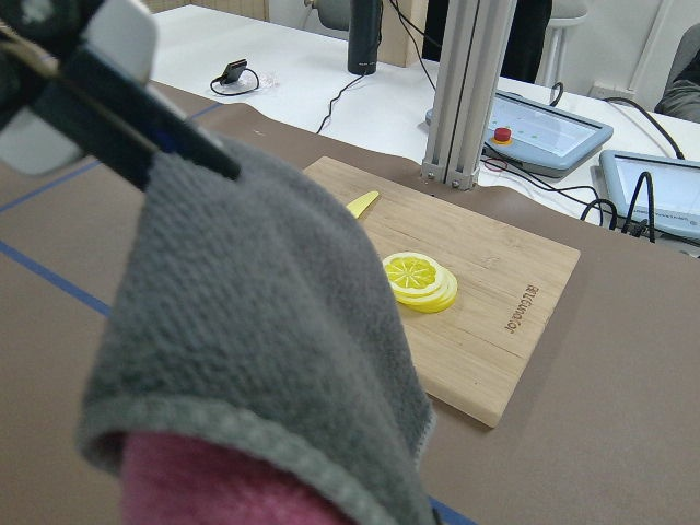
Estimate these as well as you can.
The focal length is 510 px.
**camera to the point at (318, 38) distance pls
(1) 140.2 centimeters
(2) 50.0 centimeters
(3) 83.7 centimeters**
(1) 140.2 centimeters

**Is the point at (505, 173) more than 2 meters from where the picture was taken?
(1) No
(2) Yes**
(1) No

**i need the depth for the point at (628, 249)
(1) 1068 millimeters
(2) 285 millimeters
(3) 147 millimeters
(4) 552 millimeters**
(4) 552 millimeters

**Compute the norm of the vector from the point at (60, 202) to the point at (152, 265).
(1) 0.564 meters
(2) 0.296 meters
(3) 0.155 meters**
(1) 0.564 meters

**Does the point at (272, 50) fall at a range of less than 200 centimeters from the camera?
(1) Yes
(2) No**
(1) Yes

